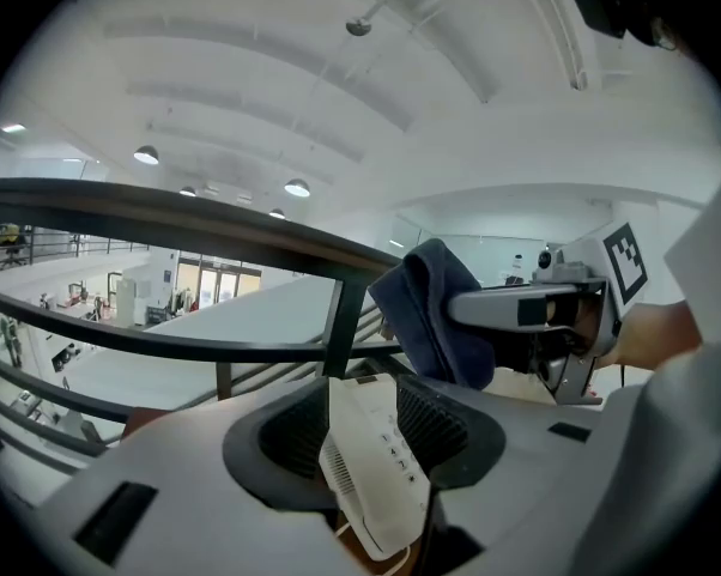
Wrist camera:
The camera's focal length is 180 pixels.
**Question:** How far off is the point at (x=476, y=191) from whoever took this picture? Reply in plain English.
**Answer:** 2.03 m, roughly.

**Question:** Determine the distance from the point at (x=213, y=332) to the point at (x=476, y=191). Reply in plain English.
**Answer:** That's roughly 3.55 m.

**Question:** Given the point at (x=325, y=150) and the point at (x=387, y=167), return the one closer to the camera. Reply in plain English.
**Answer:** It looks like the point at (x=387, y=167) is nearer.

